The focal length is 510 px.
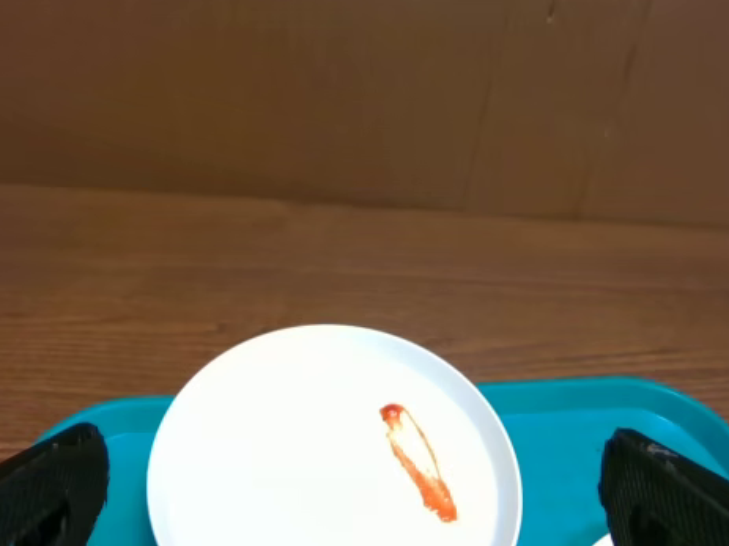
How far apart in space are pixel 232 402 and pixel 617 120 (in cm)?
52.2

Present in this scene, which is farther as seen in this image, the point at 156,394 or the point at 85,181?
the point at 85,181

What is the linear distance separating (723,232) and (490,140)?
1.084 ft

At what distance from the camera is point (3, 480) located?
6.9 cm

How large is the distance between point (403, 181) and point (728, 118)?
0.374 metres

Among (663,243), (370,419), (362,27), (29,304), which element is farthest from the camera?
(663,243)

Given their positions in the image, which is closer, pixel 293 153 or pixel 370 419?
pixel 370 419

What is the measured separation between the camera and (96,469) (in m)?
0.092

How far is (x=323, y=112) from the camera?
0.573m

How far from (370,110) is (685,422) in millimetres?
417

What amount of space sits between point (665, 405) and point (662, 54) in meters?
0.392

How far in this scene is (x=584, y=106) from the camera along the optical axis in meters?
0.568

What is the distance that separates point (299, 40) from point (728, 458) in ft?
1.677

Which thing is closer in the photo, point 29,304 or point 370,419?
point 370,419

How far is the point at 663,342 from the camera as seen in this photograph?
1.412 ft

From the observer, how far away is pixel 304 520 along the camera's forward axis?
258 mm

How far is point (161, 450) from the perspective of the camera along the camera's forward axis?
25.3 cm

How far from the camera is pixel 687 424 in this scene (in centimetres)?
34.0

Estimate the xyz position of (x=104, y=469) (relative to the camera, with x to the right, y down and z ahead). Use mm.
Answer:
(-49, 37, 95)

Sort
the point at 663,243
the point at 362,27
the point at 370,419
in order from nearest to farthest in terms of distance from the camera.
the point at 370,419 → the point at 362,27 → the point at 663,243

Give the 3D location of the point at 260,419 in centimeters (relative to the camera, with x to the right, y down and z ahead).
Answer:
(-6.1, 8.6, 30.1)

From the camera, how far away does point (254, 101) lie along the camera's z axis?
22.43 inches

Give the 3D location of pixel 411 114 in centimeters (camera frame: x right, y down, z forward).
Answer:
(5.2, -17.8, 57.1)
